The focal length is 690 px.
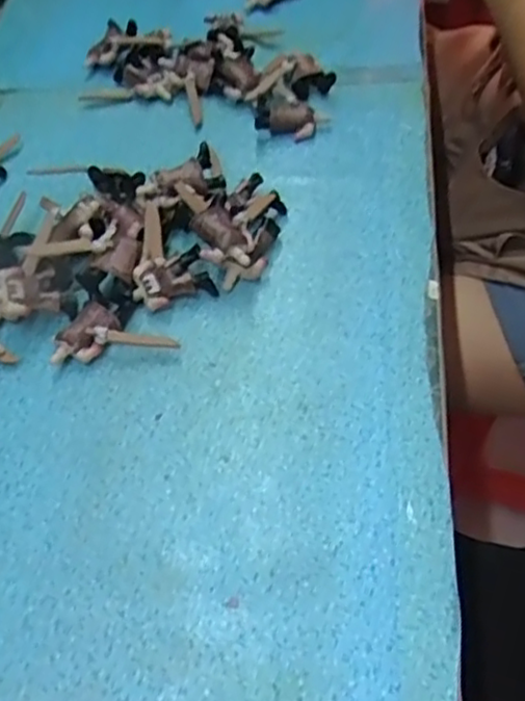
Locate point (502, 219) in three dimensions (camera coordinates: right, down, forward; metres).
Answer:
(0.241, -0.131, 0.700)

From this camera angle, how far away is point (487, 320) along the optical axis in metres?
0.689

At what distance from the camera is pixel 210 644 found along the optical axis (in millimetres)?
329

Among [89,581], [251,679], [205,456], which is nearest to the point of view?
[251,679]

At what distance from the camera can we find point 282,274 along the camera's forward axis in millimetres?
473

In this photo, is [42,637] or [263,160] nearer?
[42,637]

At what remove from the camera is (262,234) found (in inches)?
18.48

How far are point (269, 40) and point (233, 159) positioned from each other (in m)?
0.154

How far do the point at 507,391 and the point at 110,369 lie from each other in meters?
0.449

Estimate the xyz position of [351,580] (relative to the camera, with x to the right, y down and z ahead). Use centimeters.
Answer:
(4.5, 11.5, 34.5)

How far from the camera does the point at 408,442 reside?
39.0cm

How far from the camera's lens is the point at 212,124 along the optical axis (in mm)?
571

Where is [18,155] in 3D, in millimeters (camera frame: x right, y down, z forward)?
(-199, -159, 559)

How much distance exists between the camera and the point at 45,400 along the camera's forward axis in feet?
1.380

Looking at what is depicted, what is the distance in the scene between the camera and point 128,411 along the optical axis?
1.361 feet

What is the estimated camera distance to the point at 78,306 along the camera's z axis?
1.473 ft

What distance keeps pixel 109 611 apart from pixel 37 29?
64.3 centimetres

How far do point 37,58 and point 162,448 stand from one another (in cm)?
45.2

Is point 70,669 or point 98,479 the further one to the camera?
point 98,479

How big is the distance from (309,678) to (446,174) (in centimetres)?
60.9

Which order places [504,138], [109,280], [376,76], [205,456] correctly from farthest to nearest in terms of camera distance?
[504,138] → [376,76] → [109,280] → [205,456]

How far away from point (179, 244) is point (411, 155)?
19.1 centimetres

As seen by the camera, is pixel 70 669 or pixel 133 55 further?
pixel 133 55
